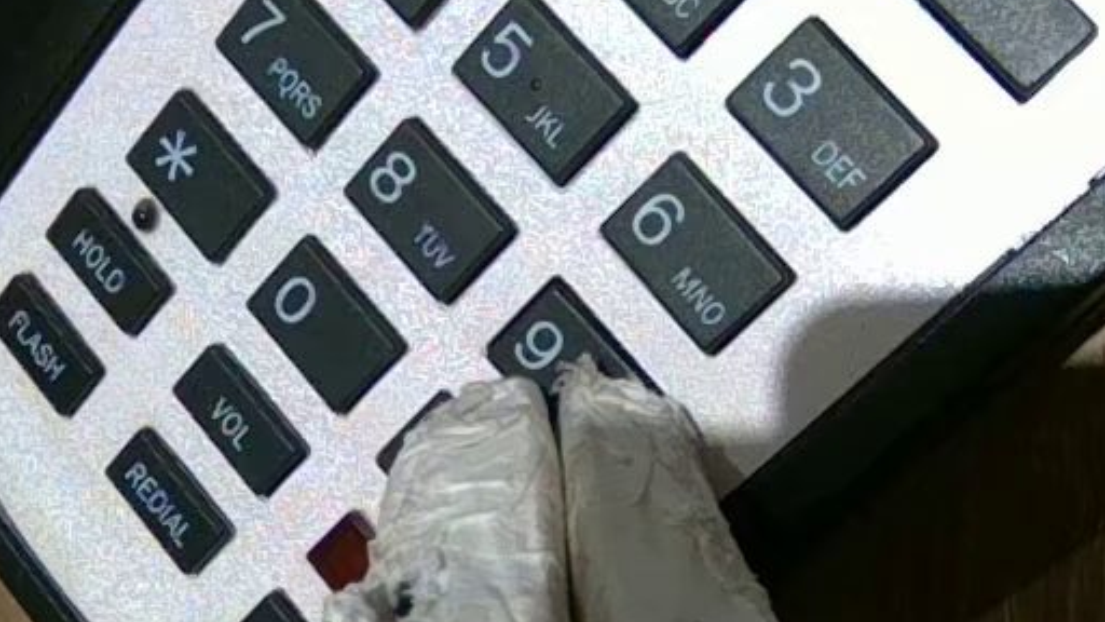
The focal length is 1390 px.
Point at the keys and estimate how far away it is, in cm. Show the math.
Position in the image: (428, 206)
Opposite edges: (378, 154), (482, 270)
Size in pixels = √((482 - 378)² + (270 - 154)²) = 156 px
Actual size ≈ 1.4 cm
Distance = focal length × actual size / size in pixels = 1390 × 1.4 / 156 = 12.5 cm
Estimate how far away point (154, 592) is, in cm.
14.6
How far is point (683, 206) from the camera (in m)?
0.11
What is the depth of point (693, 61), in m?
0.11
